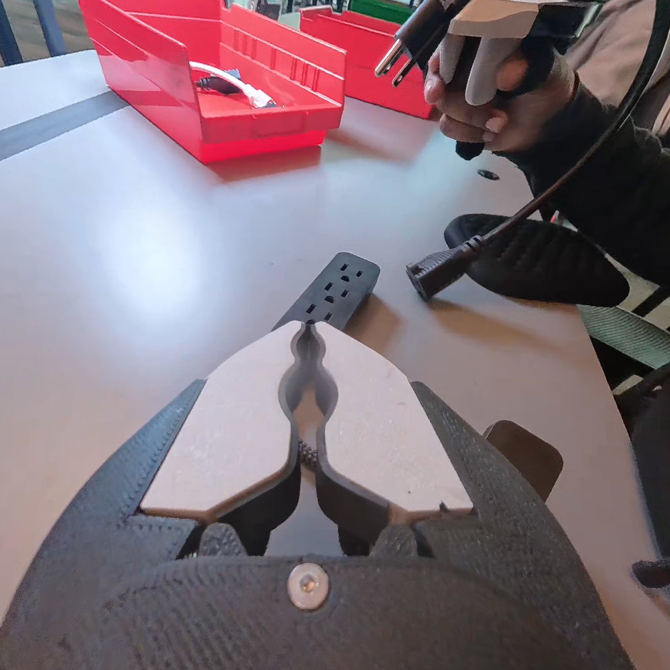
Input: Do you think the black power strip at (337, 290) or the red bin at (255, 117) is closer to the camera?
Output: The black power strip
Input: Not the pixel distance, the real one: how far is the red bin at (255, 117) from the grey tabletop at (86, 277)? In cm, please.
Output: About 25.7 cm
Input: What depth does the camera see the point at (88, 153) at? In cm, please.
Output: About 35.4 cm
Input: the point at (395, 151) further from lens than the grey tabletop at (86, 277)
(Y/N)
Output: Y
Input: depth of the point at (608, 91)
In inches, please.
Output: About 28.1 in
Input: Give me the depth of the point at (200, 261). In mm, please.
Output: About 277 mm
